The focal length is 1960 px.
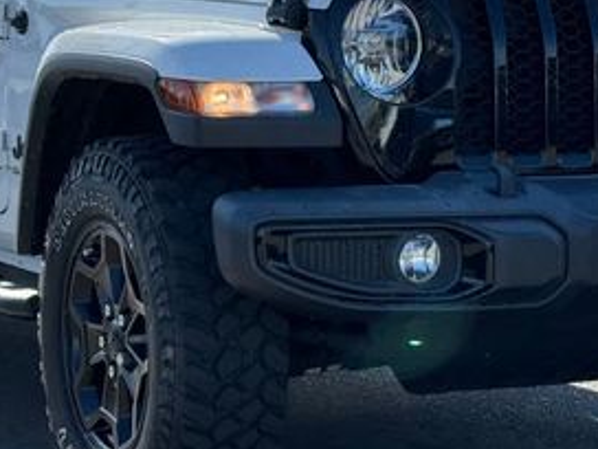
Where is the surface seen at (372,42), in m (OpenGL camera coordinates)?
(0.16, 0.40, -4.31)

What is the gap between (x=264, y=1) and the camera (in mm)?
4411

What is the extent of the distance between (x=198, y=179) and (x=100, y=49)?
1.44ft

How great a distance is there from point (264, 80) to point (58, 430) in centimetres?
124

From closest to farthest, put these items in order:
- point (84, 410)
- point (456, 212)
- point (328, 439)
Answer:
1. point (456, 212)
2. point (84, 410)
3. point (328, 439)

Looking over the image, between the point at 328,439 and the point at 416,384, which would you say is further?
the point at 328,439

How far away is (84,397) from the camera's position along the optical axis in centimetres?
487

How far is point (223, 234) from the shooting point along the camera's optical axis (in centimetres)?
409

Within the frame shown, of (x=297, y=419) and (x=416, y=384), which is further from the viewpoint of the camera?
(x=297, y=419)

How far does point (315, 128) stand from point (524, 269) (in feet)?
1.75

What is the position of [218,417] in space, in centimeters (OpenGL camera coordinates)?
(-17, -42, -429)

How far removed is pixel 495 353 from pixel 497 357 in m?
0.02

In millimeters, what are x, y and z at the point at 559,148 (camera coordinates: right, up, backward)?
(594, 173, -4449)

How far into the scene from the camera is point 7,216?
17.9 feet

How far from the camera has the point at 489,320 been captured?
4266 mm

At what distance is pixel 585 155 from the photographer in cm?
448

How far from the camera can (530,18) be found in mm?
4433

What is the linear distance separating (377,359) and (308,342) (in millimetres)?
167

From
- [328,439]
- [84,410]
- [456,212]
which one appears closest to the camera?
[456,212]

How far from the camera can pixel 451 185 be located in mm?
4224

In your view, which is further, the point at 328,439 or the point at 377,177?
the point at 328,439

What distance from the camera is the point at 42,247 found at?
17.5 feet

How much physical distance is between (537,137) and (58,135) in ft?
4.52
